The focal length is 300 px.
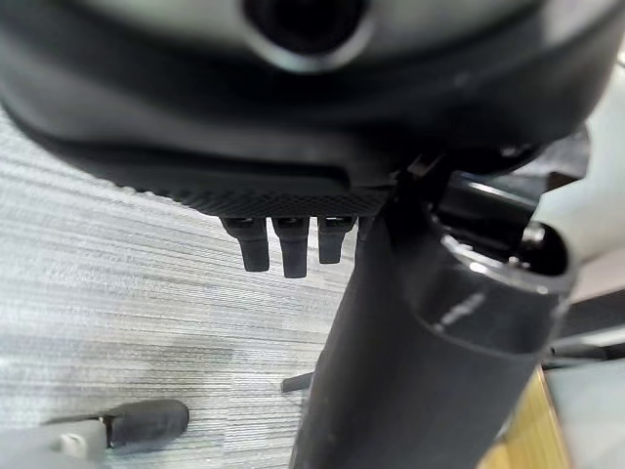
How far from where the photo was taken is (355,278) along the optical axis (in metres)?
0.07

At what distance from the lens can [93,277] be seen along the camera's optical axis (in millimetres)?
527

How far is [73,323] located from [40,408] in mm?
128

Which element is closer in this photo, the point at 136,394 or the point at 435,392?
the point at 435,392

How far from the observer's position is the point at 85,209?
55.6cm

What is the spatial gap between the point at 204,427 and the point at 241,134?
2.045ft

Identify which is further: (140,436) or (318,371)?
(140,436)

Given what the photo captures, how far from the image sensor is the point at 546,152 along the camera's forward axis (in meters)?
0.06

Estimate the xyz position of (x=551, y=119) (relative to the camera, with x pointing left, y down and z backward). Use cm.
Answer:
(-3.9, -2.2, -5.1)

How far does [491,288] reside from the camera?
0.153 ft

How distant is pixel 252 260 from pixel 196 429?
0.52 meters

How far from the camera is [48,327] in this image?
477 mm

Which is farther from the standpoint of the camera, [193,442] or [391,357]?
[193,442]

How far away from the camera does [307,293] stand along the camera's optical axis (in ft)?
2.36

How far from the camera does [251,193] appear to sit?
7.4 centimetres

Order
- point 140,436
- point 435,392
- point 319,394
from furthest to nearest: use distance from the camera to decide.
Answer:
point 140,436 → point 319,394 → point 435,392

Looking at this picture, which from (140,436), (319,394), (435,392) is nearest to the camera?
(435,392)

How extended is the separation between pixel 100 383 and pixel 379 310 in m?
0.61

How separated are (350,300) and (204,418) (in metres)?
0.60

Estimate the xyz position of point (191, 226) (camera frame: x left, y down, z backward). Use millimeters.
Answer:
(288, -45, -639)

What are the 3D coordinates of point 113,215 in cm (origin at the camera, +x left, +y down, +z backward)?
(40.9, -6.1, -57.5)

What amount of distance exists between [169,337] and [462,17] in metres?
0.63

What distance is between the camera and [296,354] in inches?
25.66
